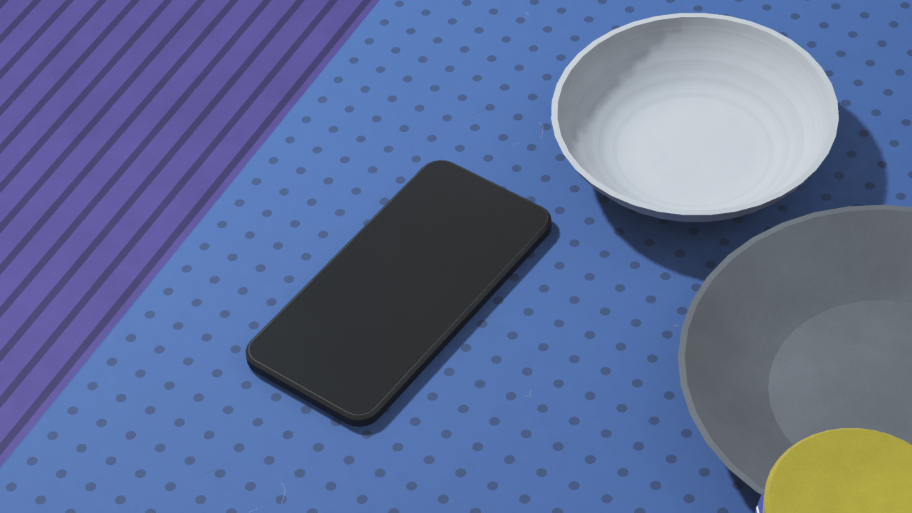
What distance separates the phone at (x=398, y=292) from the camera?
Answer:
It's about 110.2 cm away.
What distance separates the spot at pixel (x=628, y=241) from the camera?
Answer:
It's about 112.6 cm away.
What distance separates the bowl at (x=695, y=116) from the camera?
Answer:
It's about 117.4 cm away.
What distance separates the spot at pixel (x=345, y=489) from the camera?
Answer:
It's about 103.8 cm away.
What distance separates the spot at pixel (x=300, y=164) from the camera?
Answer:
It's about 117.2 cm away.
